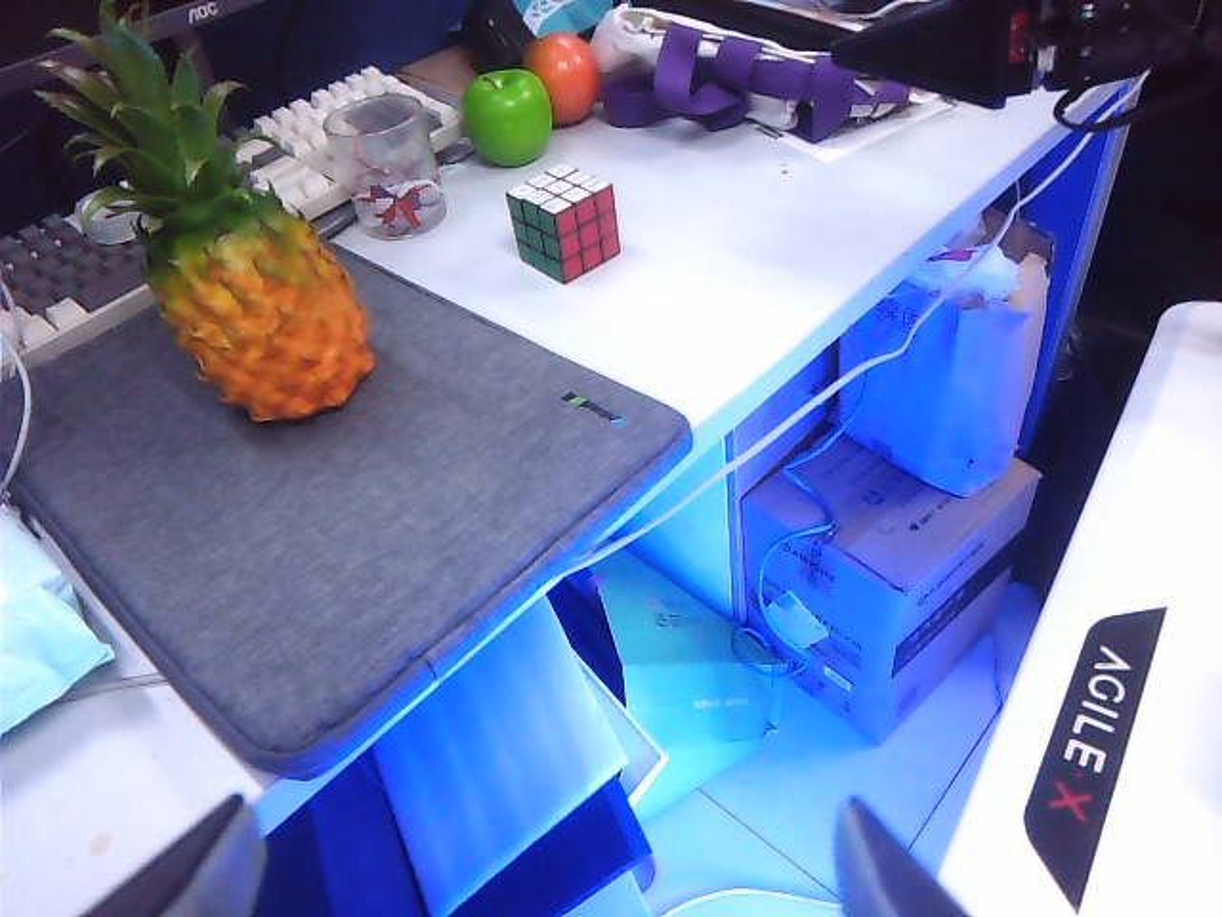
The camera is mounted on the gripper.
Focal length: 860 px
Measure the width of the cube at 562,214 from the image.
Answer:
7.9 cm
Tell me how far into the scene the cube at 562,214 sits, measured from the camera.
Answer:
61.4 cm
